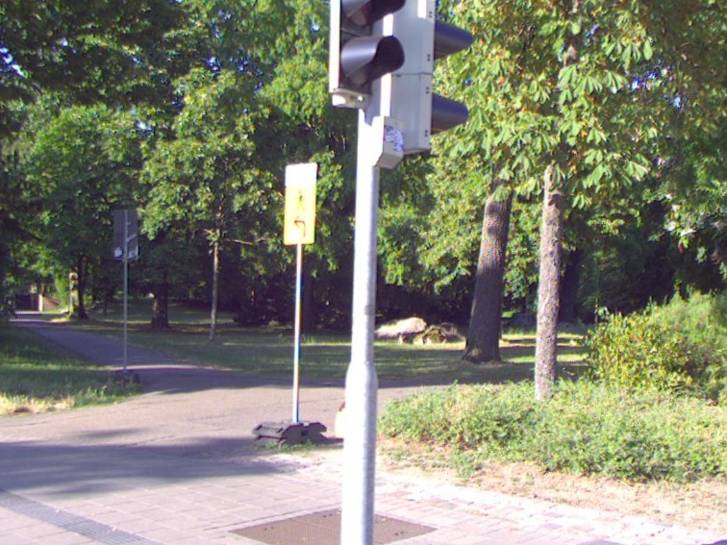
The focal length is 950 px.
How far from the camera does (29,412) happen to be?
12.0 metres

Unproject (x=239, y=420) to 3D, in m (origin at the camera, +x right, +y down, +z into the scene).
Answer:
(-1.52, 1.74, 11.51)

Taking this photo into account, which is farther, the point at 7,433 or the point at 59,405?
the point at 59,405

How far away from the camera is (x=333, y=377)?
58.3ft

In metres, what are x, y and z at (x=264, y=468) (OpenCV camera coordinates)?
(-0.90, 1.72, 8.58)

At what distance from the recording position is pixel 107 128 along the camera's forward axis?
37608 mm

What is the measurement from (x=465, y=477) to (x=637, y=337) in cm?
548

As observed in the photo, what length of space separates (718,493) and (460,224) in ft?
85.9

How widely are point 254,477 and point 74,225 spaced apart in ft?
112

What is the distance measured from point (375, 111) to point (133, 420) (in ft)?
23.9

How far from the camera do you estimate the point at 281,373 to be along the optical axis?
18293 millimetres

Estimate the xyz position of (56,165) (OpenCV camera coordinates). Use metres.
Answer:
(-13.78, -4.61, 41.96)

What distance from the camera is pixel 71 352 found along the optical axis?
23.5 metres

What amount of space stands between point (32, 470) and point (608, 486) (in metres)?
4.83

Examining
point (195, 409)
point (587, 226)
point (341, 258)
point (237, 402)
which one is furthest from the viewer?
point (341, 258)

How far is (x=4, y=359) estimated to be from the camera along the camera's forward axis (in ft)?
64.0

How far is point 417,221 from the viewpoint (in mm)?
35480

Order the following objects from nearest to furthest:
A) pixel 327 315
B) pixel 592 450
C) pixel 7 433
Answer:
pixel 592 450 → pixel 7 433 → pixel 327 315

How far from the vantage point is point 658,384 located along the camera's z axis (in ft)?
35.5

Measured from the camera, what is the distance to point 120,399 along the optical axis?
14.1 metres

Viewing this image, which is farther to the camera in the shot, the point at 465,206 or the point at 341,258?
the point at 341,258

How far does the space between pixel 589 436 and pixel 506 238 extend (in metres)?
14.0
